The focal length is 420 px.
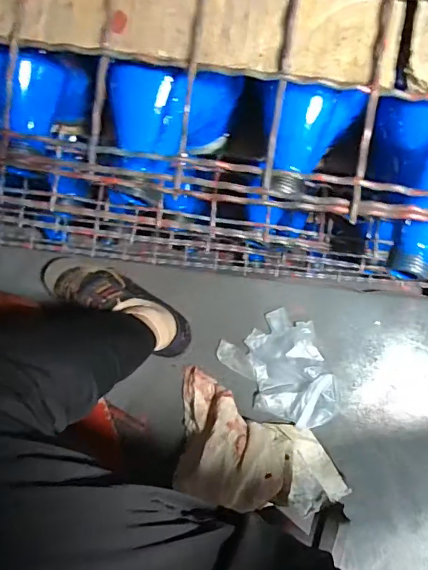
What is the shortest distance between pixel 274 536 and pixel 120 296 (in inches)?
16.19

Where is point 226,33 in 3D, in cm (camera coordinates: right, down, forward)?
(0.9, -11.3, 22.6)

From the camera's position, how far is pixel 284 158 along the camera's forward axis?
0.24 metres

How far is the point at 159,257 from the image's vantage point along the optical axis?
1.682 feet

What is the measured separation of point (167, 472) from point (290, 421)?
218mm

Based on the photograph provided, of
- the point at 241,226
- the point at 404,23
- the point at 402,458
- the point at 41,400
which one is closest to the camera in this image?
the point at 404,23

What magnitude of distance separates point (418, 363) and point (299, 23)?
53.0 cm

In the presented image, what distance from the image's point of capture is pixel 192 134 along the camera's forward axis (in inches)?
10.71

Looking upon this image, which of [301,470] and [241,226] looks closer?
[241,226]

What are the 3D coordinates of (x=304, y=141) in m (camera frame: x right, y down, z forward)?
(0.051, -0.072, 0.240)

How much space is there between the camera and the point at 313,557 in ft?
0.98

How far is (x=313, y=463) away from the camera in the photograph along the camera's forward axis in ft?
1.93

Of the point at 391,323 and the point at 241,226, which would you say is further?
the point at 391,323

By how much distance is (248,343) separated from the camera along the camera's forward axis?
0.65 metres

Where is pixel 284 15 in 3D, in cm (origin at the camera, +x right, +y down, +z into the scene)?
(3.6, -12.0, 22.1)

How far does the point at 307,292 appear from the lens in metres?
0.64

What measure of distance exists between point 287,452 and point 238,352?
0.563ft

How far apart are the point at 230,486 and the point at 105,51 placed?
1.541ft

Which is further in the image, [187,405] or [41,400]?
[187,405]

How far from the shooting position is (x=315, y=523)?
58.2cm

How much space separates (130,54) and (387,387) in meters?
0.55

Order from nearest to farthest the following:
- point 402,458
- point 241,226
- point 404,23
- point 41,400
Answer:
point 404,23, point 241,226, point 41,400, point 402,458

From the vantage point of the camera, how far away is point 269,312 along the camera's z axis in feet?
2.14
